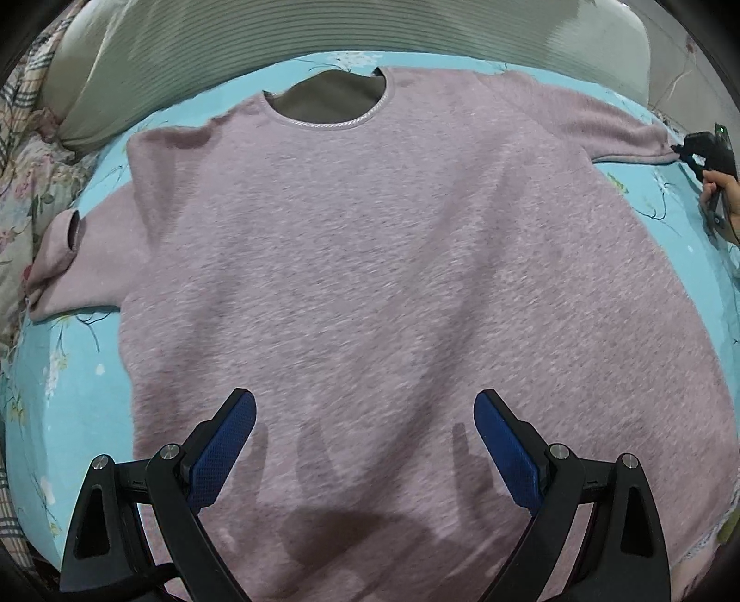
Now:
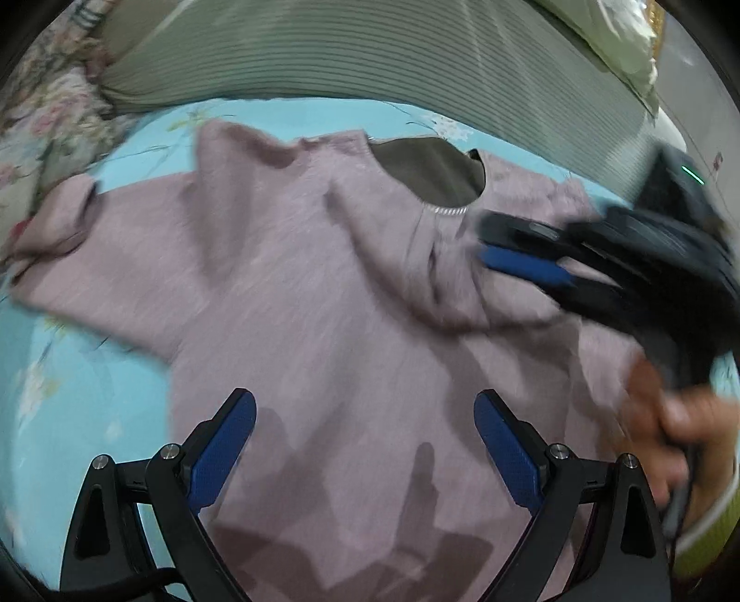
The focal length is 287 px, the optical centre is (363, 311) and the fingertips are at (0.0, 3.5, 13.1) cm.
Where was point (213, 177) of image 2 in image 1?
[140, 174]
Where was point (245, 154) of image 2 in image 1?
[165, 148]
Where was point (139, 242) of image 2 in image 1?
[111, 239]
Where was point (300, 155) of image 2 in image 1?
[214, 131]
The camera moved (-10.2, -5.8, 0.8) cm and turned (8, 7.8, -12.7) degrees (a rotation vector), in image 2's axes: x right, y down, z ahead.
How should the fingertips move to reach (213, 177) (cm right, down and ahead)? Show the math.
In image 1: (140, 174)
Lens distortion: too large to triangulate
Depth: about 18.5 cm
Right of the camera: about -11.8 cm
Down from the camera: about -10.5 cm
From the fingertips = (right, down, depth) - fingertips = (-11.8, -10.5, 18.5) - (0.0, 3.5, 13.1) = (-11.8, -14.0, 5.4) cm
Would closing now pinch that exact spot? no
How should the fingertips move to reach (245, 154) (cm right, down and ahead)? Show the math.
In image 1: (165, 148)
Lens distortion: too large to triangulate
Depth: about 19.6 cm
Right of the camera: about -9.8 cm
Down from the camera: about -12.9 cm
From the fingertips = (right, down, depth) - fingertips = (-9.8, -12.9, 19.6) - (0.0, 3.5, 13.1) = (-9.8, -16.4, 6.5) cm
Would closing now pinch that exact spot? no
